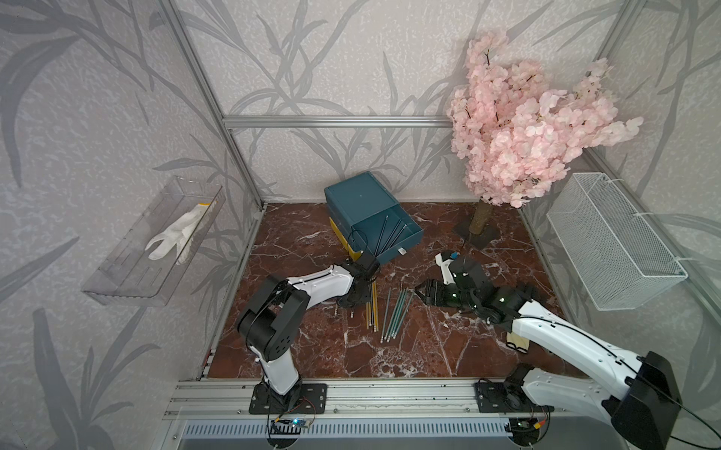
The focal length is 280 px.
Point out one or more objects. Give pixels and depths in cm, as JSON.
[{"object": "teal pull-out drawer", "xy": [385, 234], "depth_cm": 92.5}, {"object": "teal drawer cabinet", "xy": [352, 200], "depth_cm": 93.5}, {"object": "white work glove", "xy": [181, 234], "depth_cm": 64.8}, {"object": "white wire mesh basket", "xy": [622, 266], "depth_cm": 62.4}, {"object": "pink artificial blossom tree", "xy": [516, 132], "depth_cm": 62.2}]
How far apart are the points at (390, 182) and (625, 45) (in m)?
0.83
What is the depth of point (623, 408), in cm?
41.4
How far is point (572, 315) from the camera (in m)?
0.95
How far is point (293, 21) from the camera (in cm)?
75.6
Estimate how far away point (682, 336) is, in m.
0.62
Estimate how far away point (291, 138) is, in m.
1.03
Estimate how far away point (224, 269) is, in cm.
101.4
